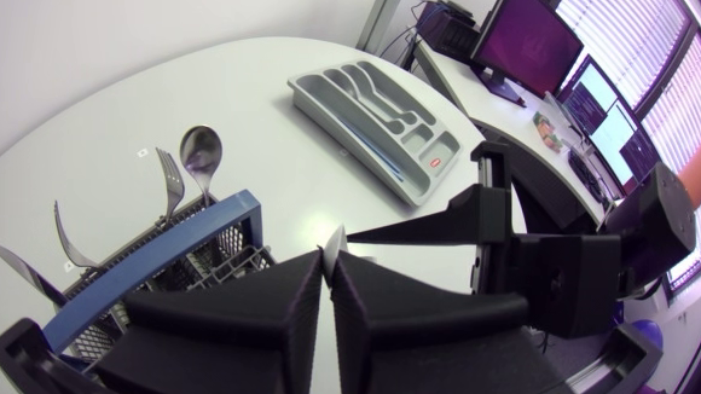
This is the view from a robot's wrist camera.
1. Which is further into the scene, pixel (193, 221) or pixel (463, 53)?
Pixel (463, 53), by depth.
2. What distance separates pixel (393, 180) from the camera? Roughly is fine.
That's 0.48 m.
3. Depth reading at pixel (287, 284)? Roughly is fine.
It's about 0.06 m away.
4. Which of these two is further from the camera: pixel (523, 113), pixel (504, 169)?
Pixel (523, 113).
